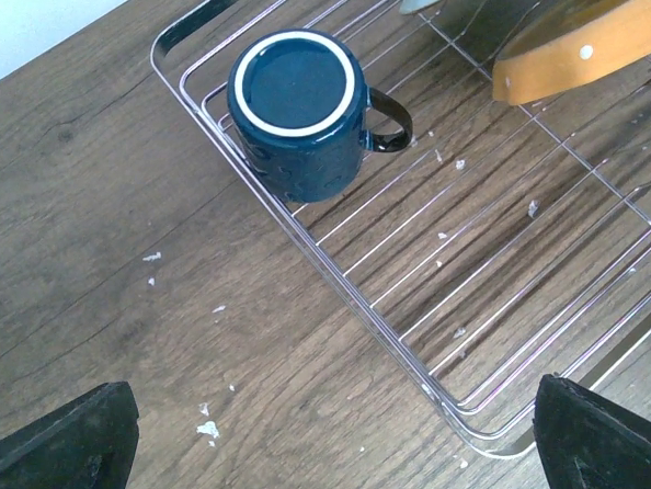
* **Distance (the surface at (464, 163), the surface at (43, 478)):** 341mm
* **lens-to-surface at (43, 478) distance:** 66mm
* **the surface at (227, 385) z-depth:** 316mm
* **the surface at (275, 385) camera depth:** 314mm
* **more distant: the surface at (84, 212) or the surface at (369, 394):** the surface at (84, 212)
